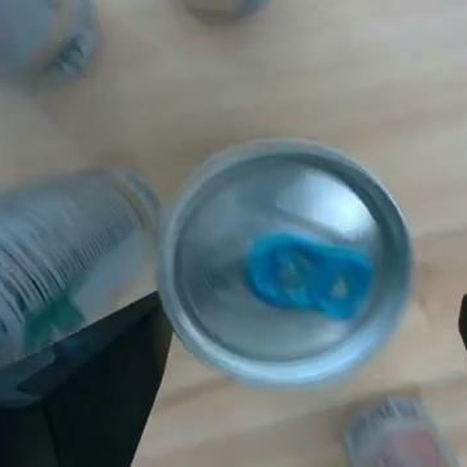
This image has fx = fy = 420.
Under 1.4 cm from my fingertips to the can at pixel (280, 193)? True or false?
False
